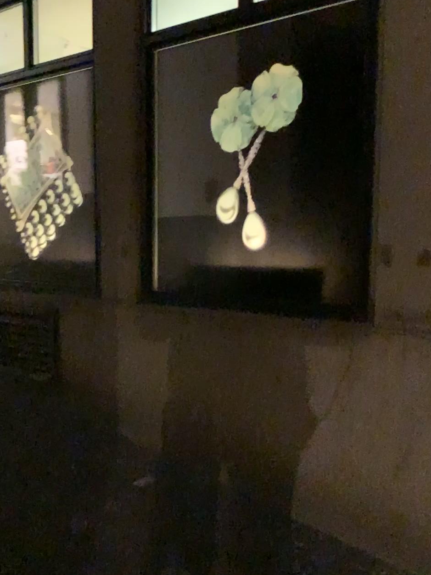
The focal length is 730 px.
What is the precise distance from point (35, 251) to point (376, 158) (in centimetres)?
216

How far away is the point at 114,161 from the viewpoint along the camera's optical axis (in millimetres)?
3458

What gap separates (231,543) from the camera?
8.47 feet

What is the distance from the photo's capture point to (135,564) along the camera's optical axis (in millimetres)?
2404

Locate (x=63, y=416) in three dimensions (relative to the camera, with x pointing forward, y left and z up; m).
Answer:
(3.67, 0.78, -0.66)

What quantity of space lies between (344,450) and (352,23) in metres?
1.54

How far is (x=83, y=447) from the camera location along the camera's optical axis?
3316 millimetres

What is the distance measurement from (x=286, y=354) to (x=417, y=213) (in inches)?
28.5

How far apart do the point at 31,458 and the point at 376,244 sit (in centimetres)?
174

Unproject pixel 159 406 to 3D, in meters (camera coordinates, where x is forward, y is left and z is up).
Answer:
(3.26, 0.25, -0.53)

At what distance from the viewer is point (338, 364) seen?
2652 mm

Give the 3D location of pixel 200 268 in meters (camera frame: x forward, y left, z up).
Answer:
(3.18, 0.07, 0.08)

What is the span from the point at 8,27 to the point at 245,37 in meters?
1.63

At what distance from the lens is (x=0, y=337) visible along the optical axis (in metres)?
4.13

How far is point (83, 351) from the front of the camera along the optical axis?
3601mm

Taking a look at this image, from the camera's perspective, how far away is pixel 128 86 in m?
3.37

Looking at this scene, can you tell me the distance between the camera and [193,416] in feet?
10.3
